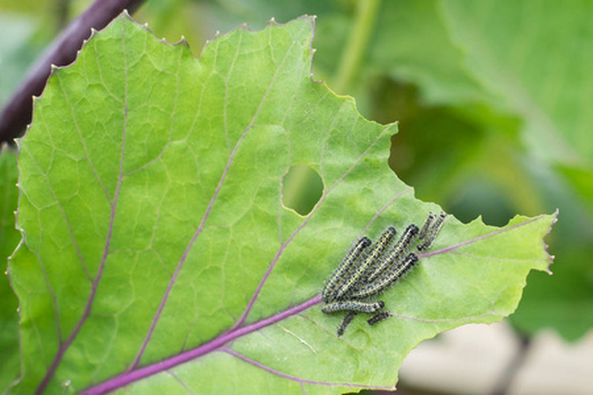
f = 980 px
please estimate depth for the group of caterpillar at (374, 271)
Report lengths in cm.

From the viewpoint of this photo, the group of caterpillar at (374, 271) is 21.9 centimetres away.

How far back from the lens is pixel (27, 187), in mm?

The camera is separated from pixel (27, 187) by 209 millimetres.

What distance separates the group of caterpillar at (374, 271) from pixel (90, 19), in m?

The estimated distance from pixel (90, 19) to the group of caterpillar at (374, 271) is 0.086 metres.

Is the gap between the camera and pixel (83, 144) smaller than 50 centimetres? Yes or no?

yes

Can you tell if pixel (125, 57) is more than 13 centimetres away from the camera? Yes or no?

yes

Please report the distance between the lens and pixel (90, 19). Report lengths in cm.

From where the picture was taken, pixel (90, 19) is about 22.2 centimetres away.

